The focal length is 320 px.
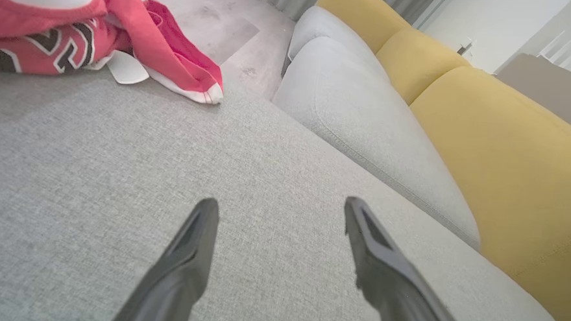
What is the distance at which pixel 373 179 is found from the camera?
17.88 inches

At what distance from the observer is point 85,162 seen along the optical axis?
7.09 inches

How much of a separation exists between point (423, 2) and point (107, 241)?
3908 mm

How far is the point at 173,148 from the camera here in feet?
0.76

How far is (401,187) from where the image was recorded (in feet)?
2.20

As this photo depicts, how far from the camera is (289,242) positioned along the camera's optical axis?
0.23 metres

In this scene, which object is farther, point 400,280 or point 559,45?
point 559,45

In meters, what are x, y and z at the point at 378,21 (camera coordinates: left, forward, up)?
(-0.753, 2.638, 1.128)

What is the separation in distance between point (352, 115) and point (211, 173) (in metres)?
0.53

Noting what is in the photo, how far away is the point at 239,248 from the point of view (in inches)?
7.94

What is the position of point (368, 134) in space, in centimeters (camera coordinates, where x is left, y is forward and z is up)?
(-18.0, 69.4, 5.6)

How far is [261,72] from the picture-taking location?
1675 millimetres

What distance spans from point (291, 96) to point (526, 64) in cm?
143.3

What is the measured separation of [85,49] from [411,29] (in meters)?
2.71

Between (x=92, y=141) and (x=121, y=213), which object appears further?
(x=92, y=141)

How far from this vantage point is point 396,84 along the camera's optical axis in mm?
1914

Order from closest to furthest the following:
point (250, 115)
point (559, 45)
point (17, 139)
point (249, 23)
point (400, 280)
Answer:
point (400, 280) → point (17, 139) → point (250, 115) → point (559, 45) → point (249, 23)

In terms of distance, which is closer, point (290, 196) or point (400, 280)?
point (400, 280)

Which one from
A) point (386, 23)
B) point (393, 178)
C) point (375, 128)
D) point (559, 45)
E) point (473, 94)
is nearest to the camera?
point (393, 178)

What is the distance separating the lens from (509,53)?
173.8cm

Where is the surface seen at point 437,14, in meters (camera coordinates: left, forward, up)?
(-1.408, 3.009, 1.351)

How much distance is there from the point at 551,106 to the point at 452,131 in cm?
46.8

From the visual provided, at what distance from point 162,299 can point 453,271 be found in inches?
15.42
